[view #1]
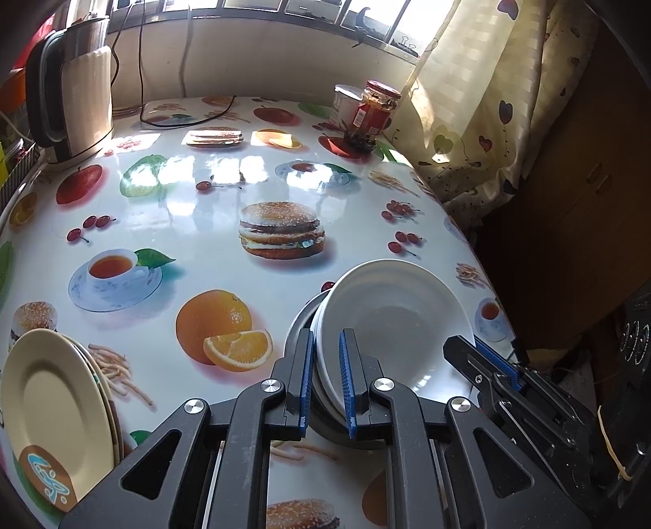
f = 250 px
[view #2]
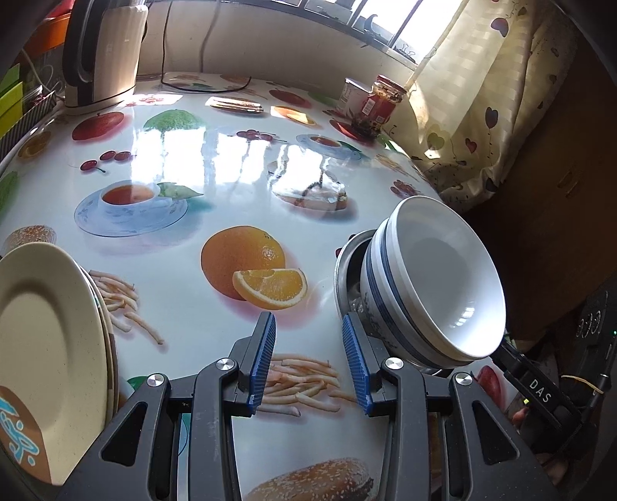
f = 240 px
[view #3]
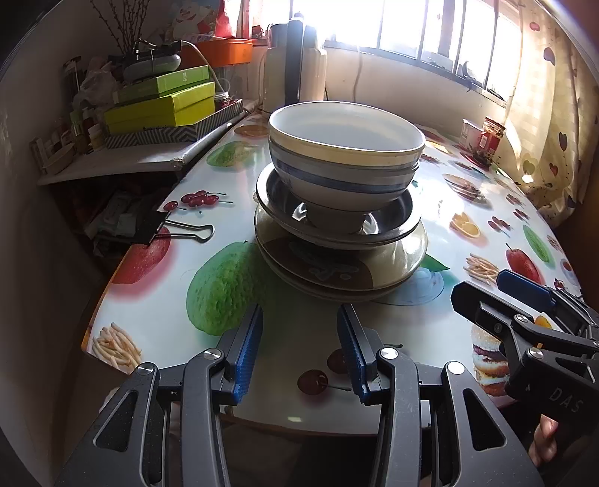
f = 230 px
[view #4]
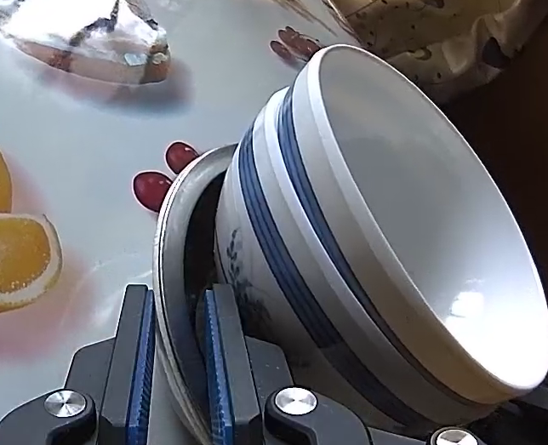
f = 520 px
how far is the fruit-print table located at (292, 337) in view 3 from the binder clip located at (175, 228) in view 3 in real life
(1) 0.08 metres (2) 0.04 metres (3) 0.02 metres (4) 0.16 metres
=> (4) 0.16 metres
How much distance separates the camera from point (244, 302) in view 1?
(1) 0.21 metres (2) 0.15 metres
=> (1) 0.21 metres
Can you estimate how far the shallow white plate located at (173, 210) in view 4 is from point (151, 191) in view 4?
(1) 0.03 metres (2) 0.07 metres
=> (2) 0.07 metres
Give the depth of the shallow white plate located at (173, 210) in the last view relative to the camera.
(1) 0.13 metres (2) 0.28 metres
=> (1) 0.13 metres
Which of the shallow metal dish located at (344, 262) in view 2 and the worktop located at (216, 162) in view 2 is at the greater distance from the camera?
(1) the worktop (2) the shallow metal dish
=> (1) the worktop
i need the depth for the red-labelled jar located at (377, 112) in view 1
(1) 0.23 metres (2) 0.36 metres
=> (2) 0.36 metres
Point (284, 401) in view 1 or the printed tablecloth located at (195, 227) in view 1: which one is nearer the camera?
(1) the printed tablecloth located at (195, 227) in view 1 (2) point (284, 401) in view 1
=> (2) point (284, 401) in view 1
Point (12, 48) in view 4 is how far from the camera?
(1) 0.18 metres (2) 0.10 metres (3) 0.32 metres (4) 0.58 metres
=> (1) 0.18 metres
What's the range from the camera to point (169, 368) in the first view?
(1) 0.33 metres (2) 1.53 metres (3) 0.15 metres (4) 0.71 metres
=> (3) 0.15 metres
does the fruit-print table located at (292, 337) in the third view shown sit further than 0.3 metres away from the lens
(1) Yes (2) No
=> (2) No
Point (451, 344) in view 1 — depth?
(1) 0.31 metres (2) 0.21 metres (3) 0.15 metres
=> (3) 0.15 metres
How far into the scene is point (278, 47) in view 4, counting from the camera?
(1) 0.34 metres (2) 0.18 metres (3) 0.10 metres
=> (1) 0.34 metres
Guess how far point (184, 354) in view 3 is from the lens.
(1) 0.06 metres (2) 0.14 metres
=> (2) 0.14 metres
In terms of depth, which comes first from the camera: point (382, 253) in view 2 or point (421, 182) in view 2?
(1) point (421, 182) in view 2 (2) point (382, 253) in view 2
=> (2) point (382, 253) in view 2
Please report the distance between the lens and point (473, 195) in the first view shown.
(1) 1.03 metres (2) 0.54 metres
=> (2) 0.54 metres
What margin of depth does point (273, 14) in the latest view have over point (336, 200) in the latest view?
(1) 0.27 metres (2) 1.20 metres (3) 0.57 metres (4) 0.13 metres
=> (1) 0.27 metres
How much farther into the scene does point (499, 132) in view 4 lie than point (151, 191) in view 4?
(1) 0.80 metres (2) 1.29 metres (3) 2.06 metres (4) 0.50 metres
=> (1) 0.80 metres
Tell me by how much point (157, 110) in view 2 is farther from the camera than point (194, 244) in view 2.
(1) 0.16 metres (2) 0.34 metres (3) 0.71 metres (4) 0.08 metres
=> (4) 0.08 metres
